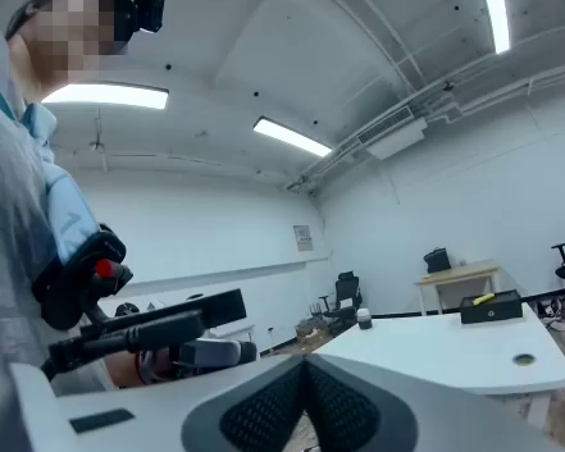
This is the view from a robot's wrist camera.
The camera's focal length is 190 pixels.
How far is the point at (454,123) from me, looking through this camera (metres)?
2.27 meters
How far from the camera would you say the point at (447,103) is (metres)?
1.93 meters
Depth to the point at (258,160), please. I need it in metres.
3.31 meters
need distance the point at (446,191) to the point at (447,103)
I need it in metres.
1.30 meters
Report the depth value at the point at (419,254). I need it in metres.
2.66 meters
Estimate the camera's range to the point at (236,140). I need it in metres.
2.84 meters
